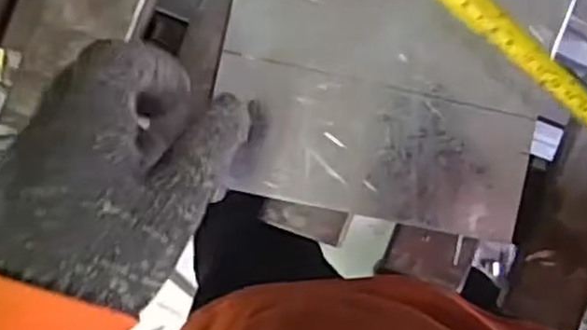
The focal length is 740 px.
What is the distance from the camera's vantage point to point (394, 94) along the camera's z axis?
16.89 inches

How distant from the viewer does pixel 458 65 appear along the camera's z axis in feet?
1.375

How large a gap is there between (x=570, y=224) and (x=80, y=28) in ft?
0.992

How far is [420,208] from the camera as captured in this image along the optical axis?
1.415ft

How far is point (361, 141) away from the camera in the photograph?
0.434 m

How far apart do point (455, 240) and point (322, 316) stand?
151 mm

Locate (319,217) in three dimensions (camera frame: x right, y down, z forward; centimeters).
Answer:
(1.7, 3.1, 44.0)

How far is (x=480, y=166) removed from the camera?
1.394ft

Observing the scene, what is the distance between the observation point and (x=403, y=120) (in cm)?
43.0

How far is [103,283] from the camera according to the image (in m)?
0.335

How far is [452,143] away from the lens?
428mm

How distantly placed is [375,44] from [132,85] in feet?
0.447

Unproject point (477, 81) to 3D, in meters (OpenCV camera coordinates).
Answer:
(0.106, -0.048, 0.416)

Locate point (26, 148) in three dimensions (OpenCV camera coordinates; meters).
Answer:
(-0.111, -0.007, 0.354)

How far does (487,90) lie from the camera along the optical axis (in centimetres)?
41.6
